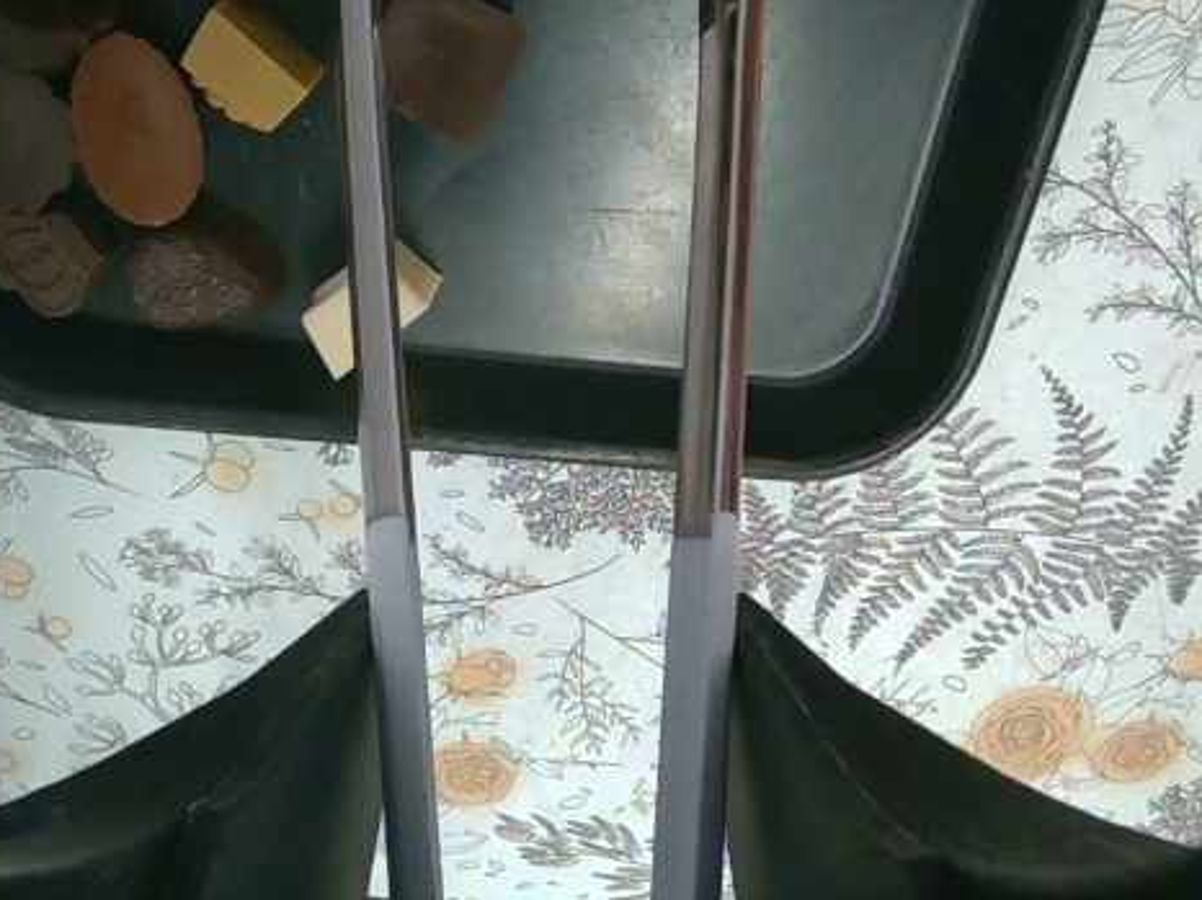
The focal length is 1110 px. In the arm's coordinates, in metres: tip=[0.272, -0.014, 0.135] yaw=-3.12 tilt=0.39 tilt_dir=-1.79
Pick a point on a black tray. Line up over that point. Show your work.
Black tray: pixel (635, 413)
Going straight down, the gripper lands at: (509, 287)
Offset right in the picture: about 0.028 m
Offset up in the picture: about -0.029 m
Picture right, in the arm's axes = (cos(yaw), sin(yaw)) = (cos(-3.12), sin(-3.12)) = (-1.000, -0.022)
Picture up, in the arm's axes = (-sin(yaw), cos(yaw)) = (0.022, -1.000)
Move = offset right * picture right + offset up * picture up = 0.028 * (-1.000, -0.022) + (-0.029) * (0.022, -1.000) = (-0.029, 0.028) m
Target = tip + move = (0.272, -0.014) + (-0.029, 0.028) = (0.243, 0.014) m
Distance to move = sqrt((-0.029)^2 + 0.028^2) = 0.040 m
Lined up before moving (within 0.02 m)? 0.040 >= 0.02, so no
